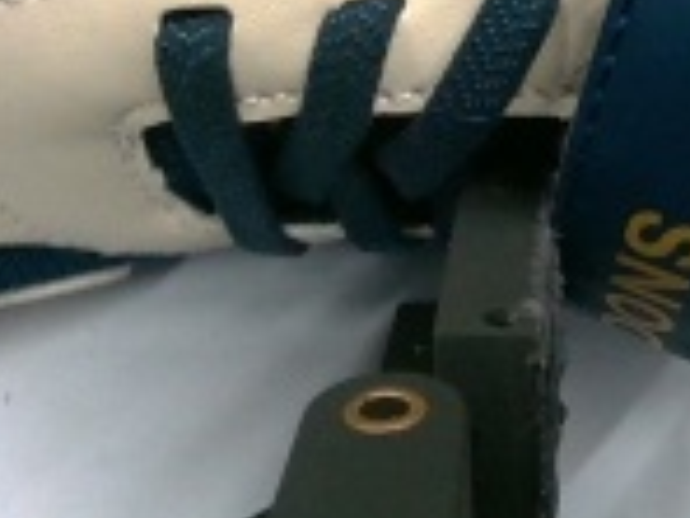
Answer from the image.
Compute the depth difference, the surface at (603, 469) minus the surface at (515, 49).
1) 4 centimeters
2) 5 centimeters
2
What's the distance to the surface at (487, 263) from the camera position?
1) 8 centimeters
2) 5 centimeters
1
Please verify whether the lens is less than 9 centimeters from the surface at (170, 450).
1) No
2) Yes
1
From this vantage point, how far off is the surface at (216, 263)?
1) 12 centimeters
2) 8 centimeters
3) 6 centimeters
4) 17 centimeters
4
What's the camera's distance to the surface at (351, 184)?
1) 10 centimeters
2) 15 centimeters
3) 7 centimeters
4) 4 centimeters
1
